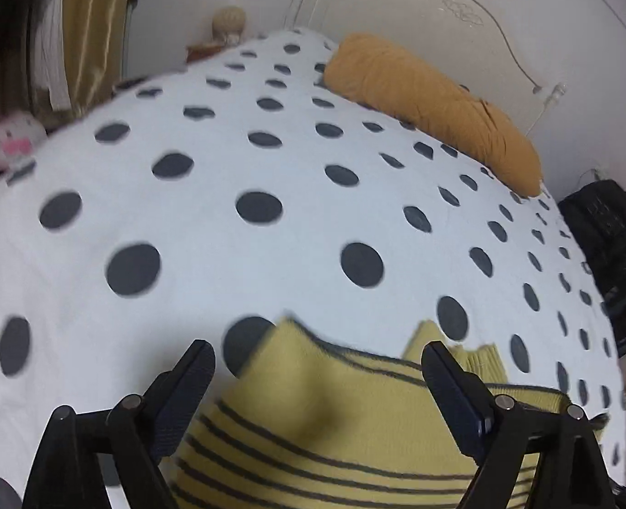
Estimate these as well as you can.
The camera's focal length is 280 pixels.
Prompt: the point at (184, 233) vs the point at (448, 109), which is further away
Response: The point at (448, 109) is the farther one.

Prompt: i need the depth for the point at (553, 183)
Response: The camera is 128.8 cm from the point at (553, 183).

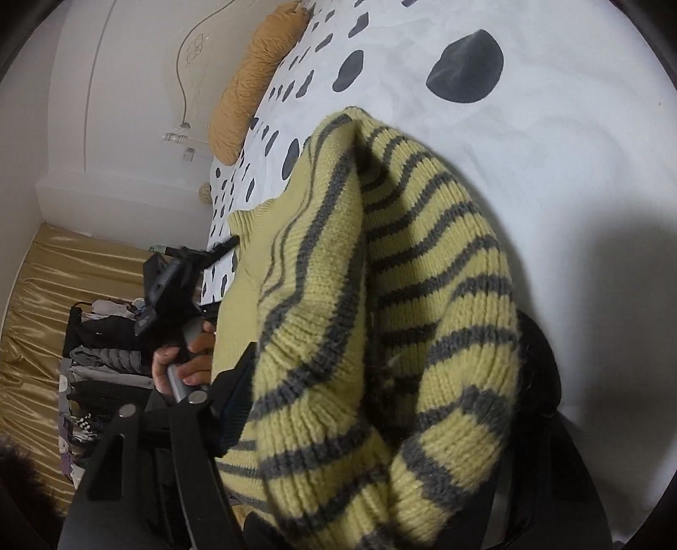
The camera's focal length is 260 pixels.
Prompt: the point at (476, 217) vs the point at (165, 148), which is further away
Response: The point at (165, 148) is the farther one.

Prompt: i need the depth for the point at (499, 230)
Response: The camera is 9.1 cm from the point at (499, 230).

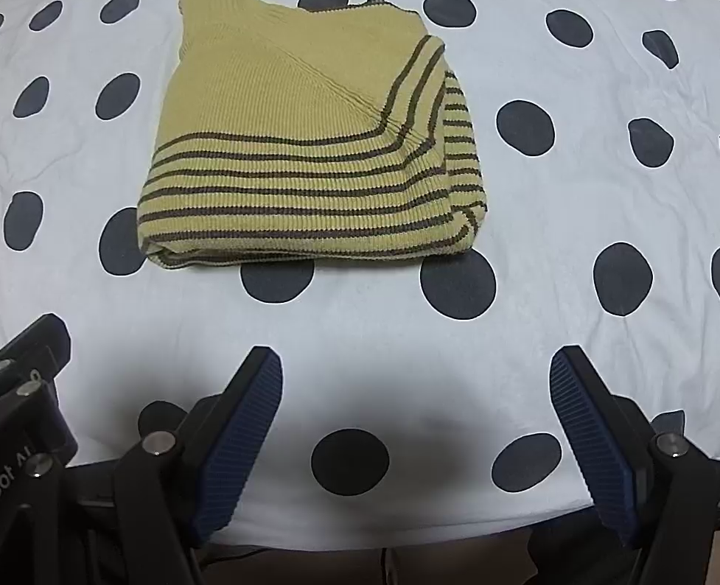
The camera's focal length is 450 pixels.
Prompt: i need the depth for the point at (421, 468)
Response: The camera is 32.4 cm from the point at (421, 468).

